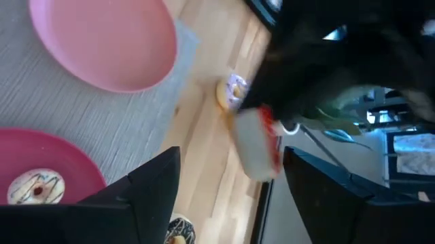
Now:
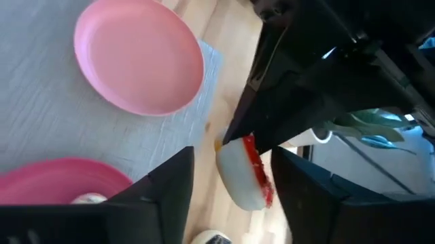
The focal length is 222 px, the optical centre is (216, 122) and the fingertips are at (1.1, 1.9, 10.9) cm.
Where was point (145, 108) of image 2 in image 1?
[110, 83]
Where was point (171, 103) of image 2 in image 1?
[139, 81]
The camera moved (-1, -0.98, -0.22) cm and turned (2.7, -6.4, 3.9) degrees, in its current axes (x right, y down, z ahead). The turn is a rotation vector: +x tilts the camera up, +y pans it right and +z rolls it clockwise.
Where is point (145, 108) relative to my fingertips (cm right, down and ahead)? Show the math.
In image 1: (110, 83)
Lens distortion: small
Without the rotation = (110, 83) rotated by (-2.7, 6.4, -3.9) degrees = (138, 101)
Disparity in x = 138 - 145 = -7 px, too small to triangulate
Depth ≈ 33.6 cm
Right of the camera = (x - centre x) × depth / focal length = (145 - 216) × 33.6 / 222 = -10.7 cm
Down from the camera = (y - centre y) × depth / focal length = (108 - 122) × 33.6 / 222 = -2.1 cm
From the fingertips = (right, down, depth) - fingertips = (-10.7, -2.1, 33.6) - (1.1, 1.9, 10.9) = (-11.8, -4.0, 22.7) cm
Between the fingers? no
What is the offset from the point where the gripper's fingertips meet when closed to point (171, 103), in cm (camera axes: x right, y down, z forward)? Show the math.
In image 1: (139, 81)
Lens distortion: small
Without the rotation = (139, 81) rotated by (-2.7, 6.4, -3.9) degrees = (164, 97)
Disparity in x = 164 - 171 = -7 px, too small to triangulate
Depth ≈ 36.0 cm
Right of the camera = (x - centre x) × depth / focal length = (171 - 216) × 36.0 / 222 = -7.3 cm
Down from the camera = (y - centre y) × depth / focal length = (103 - 122) × 36.0 / 222 = -3.1 cm
From the fingertips = (right, down, depth) - fingertips = (-7.3, -3.1, 36.0) - (1.1, 1.9, 10.9) = (-8.4, -5.0, 25.1) cm
Between the fingers? no
